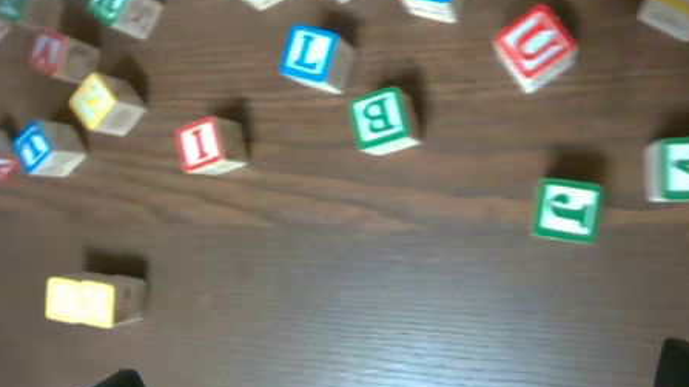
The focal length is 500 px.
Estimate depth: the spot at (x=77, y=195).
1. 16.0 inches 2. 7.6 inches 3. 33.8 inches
1. 16.0 inches

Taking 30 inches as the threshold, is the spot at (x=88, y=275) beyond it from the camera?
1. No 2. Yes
1. No

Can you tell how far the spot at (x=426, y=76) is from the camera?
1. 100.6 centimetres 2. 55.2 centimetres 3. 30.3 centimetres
3. 30.3 centimetres

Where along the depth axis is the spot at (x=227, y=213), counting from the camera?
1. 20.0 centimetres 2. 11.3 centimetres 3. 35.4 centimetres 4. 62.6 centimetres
3. 35.4 centimetres

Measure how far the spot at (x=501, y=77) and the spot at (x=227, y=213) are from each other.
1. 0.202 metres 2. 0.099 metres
1. 0.202 metres

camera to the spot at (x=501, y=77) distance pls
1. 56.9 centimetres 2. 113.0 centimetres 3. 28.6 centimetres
3. 28.6 centimetres

